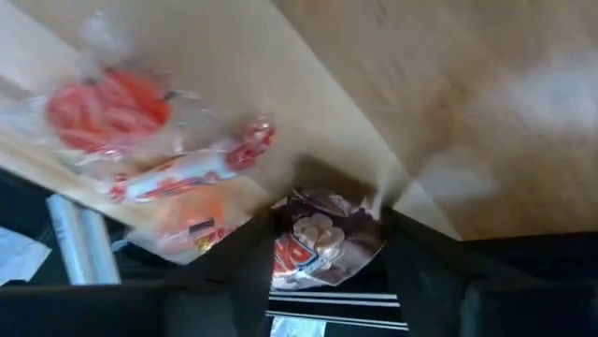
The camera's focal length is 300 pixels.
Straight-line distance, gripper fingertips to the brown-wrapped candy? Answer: 0.5 inches
